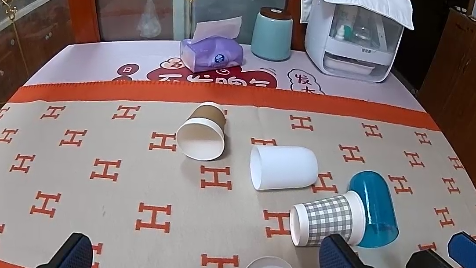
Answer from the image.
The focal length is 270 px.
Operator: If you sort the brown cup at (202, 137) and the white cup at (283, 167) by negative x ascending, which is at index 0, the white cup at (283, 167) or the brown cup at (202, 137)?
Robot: The white cup
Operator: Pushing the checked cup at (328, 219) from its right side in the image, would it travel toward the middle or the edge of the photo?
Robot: The middle
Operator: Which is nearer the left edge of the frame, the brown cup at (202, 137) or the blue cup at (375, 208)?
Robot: The brown cup
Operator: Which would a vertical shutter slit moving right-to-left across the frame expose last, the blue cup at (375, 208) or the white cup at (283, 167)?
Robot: The white cup
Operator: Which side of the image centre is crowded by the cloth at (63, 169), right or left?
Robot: Left
